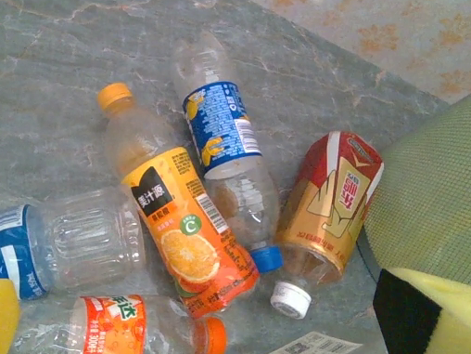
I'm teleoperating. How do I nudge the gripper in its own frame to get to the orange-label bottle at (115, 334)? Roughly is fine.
The gripper should go 2 in left, 5 in down and 4 in forward.
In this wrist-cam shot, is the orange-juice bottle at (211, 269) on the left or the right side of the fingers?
right
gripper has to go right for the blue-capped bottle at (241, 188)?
Yes
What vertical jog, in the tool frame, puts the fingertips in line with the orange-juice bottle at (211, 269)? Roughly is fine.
Move the gripper 5 in down.
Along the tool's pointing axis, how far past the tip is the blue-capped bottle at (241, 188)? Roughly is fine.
The blue-capped bottle at (241, 188) is 8 in ahead.
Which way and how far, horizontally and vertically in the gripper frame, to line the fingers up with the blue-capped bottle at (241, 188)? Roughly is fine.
To line the gripper up with the blue-capped bottle at (241, 188) in its own frame, it should move 2 in right and 4 in down.
